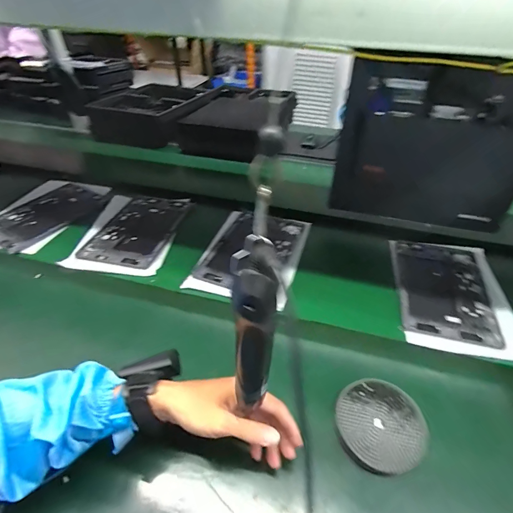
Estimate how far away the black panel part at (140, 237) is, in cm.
74.8
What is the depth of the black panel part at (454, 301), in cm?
63.0
